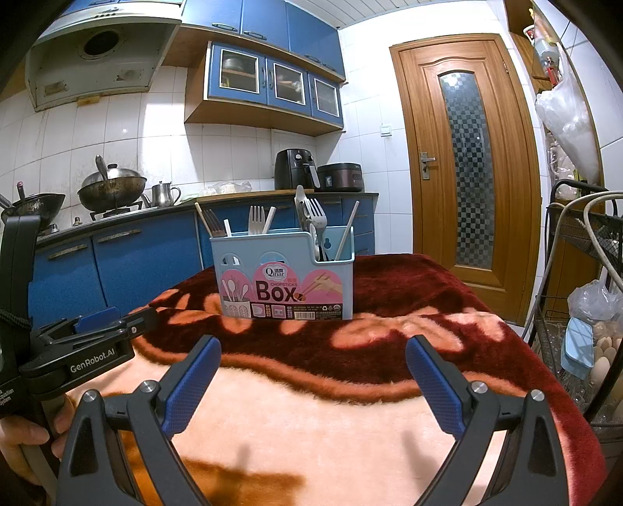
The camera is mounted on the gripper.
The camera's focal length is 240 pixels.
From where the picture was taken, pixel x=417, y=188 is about 1.363 m away.
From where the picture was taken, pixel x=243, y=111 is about 1.057 m away.
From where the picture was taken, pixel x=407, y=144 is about 1.306 m away.
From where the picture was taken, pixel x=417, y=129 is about 1.231 m away.
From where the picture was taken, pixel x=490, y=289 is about 1.184 m away.
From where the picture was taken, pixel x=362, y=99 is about 1.393 m away.
